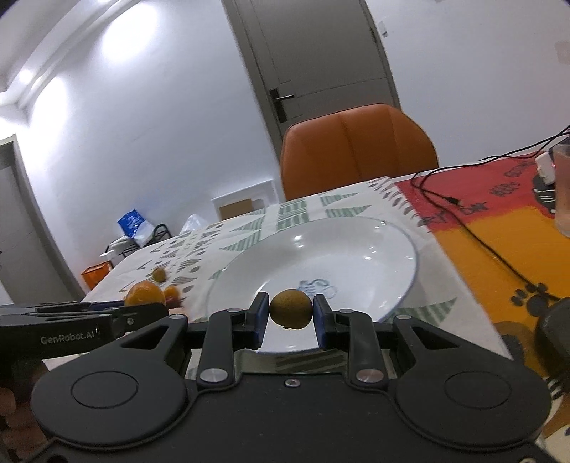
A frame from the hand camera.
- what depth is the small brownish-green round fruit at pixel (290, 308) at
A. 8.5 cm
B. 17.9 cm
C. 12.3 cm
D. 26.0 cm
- C
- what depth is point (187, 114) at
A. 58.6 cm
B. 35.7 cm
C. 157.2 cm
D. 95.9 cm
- C
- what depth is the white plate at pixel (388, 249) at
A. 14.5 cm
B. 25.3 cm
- B
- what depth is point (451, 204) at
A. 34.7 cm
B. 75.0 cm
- A
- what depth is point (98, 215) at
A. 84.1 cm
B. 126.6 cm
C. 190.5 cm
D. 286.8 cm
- C
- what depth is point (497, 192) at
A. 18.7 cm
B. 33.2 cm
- B
